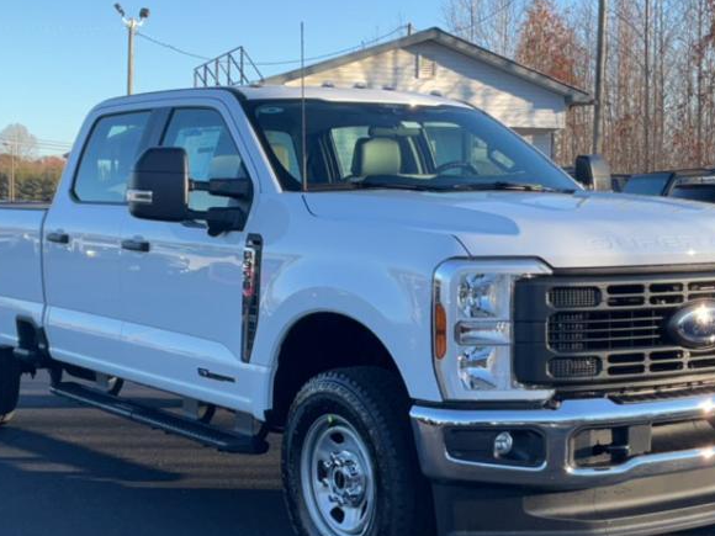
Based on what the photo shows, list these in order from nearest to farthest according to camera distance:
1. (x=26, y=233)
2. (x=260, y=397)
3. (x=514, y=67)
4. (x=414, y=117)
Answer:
(x=260, y=397)
(x=414, y=117)
(x=26, y=233)
(x=514, y=67)

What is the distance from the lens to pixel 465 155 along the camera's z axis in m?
6.09

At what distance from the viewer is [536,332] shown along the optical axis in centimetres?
421

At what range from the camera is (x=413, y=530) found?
14.9ft

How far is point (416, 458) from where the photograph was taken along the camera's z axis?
14.9 feet

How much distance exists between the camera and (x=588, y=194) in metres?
5.66

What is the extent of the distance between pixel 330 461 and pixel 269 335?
623mm

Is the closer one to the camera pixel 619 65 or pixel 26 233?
pixel 26 233

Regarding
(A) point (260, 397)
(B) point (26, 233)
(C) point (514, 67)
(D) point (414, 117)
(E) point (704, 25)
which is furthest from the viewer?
(E) point (704, 25)

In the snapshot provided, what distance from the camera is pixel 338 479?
4.94 metres

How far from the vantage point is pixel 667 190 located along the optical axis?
19029 mm

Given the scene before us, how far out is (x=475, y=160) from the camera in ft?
19.9

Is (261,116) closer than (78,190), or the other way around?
(261,116)

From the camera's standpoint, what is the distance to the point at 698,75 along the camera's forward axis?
35.5 meters

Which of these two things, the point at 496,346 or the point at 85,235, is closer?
the point at 496,346

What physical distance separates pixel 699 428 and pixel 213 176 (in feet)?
8.85

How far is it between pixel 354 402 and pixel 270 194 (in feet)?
3.92

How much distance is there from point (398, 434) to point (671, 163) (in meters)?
34.0

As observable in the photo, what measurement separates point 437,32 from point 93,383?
71.1 feet

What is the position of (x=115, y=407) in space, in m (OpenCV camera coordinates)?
(-1.34, 0.77, 6.52)

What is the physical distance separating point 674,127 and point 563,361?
1379 inches

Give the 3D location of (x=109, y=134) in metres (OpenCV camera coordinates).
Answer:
(-1.47, -0.79, 6.98)

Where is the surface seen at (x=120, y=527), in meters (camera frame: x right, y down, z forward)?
(-1.17, 1.28, 5.79)
